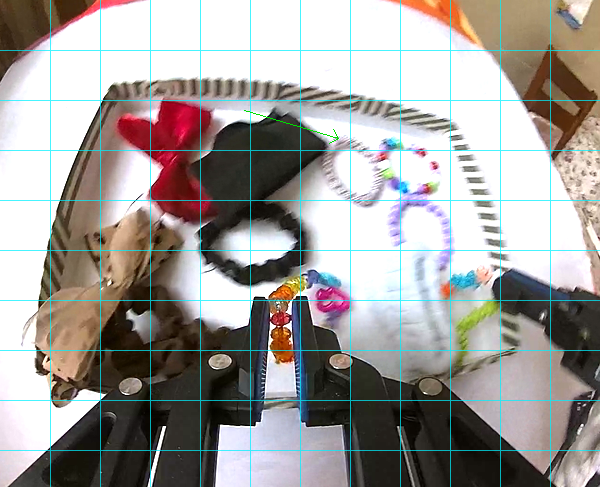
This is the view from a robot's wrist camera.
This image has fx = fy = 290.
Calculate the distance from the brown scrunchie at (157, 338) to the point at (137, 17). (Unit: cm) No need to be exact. 32
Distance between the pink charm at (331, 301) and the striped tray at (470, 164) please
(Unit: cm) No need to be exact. 19
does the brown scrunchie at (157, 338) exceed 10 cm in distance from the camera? yep
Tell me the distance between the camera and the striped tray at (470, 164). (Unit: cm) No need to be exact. 24
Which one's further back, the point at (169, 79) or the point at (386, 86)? point at (386, 86)
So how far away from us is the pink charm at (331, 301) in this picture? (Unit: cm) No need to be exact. 19
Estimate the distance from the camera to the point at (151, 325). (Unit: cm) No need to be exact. 15
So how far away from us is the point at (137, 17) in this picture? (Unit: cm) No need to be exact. 20
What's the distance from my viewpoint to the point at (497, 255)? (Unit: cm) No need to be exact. 21
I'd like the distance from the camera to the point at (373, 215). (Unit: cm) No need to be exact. 22
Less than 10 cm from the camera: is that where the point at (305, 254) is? nope
